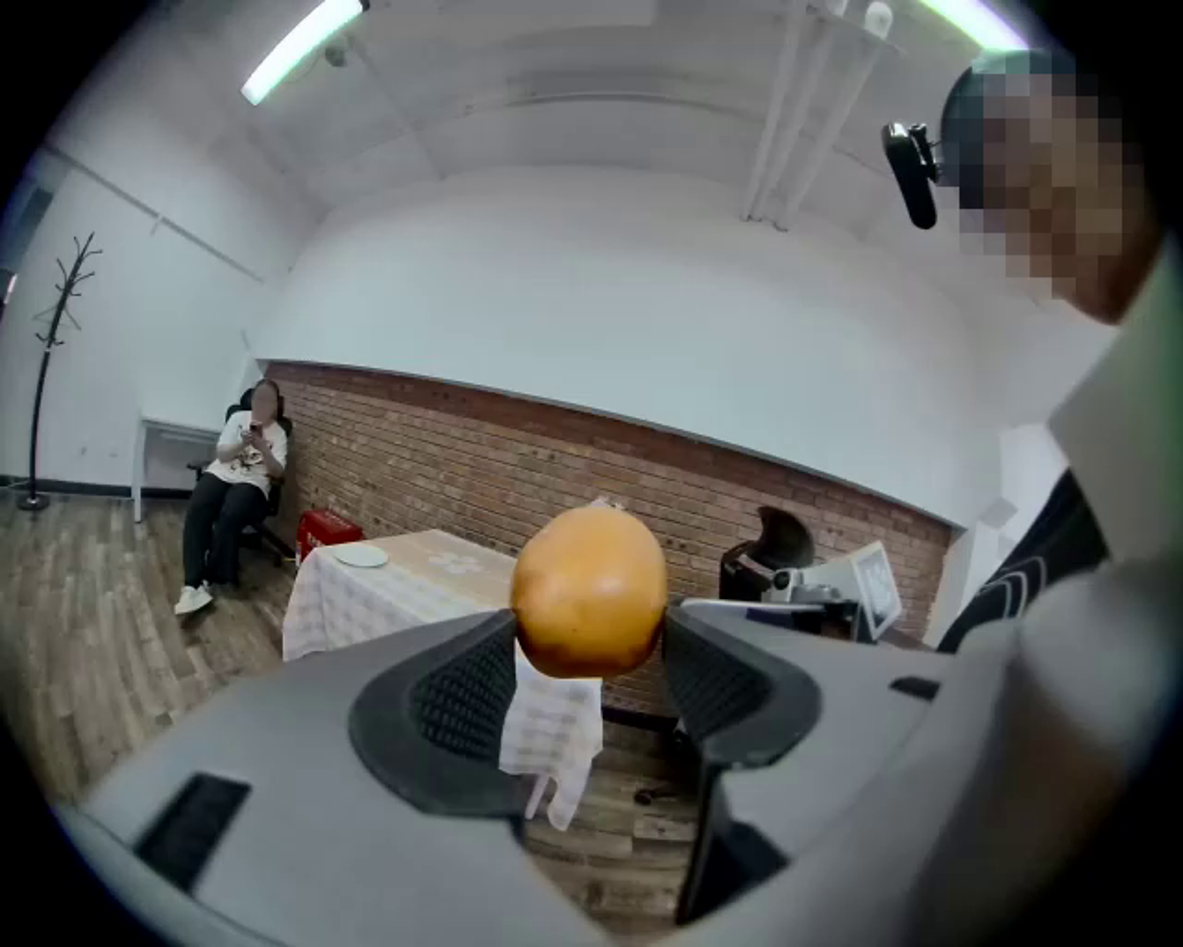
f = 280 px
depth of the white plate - 0.66 metres
